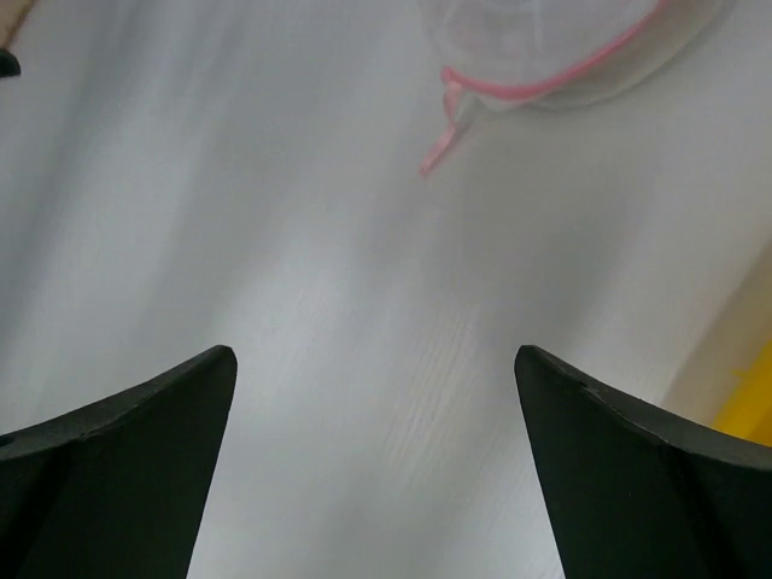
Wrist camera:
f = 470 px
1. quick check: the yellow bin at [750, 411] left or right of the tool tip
right
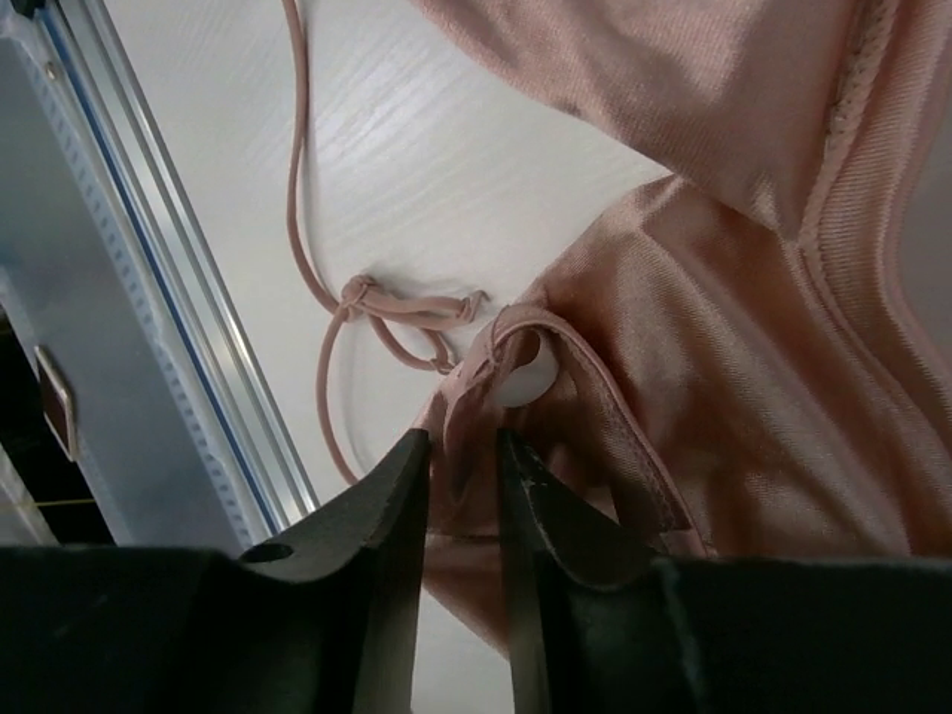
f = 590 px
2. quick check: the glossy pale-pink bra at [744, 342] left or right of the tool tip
right
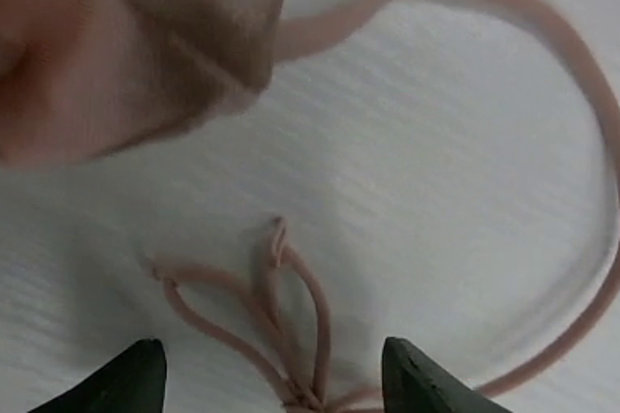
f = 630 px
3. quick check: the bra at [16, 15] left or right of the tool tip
left
